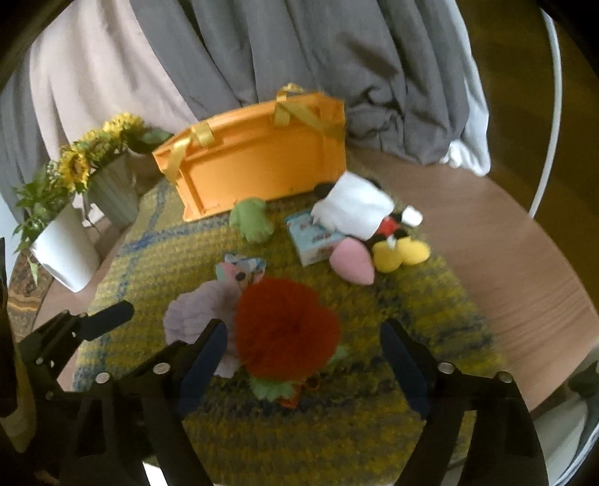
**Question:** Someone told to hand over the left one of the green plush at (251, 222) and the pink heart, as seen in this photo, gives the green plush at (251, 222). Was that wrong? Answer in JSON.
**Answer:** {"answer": "no"}

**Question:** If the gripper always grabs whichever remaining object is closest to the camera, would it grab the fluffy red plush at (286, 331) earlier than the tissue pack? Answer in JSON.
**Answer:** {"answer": "yes"}

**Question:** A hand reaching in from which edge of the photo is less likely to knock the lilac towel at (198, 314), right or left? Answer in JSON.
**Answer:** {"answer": "right"}

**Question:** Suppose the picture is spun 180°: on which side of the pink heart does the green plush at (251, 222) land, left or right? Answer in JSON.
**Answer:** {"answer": "right"}

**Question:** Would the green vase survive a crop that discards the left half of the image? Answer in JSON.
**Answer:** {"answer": "no"}

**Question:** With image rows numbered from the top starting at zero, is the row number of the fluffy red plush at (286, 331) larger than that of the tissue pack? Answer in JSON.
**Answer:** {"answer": "yes"}

